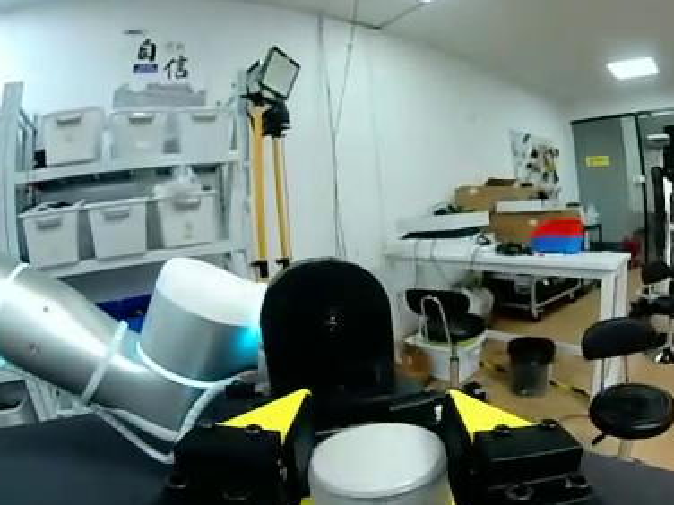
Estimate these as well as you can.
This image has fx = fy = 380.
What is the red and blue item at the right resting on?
It is on the white table against the wall.
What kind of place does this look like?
A workshop or lab room
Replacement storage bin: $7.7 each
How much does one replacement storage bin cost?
One replacement storage bin costs $7.7.
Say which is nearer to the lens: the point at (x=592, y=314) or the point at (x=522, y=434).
the point at (x=522, y=434)
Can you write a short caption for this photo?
A robot gripper with yellow-tipped jaws holds a round, pale-topped object in a cluttered white-walled room.
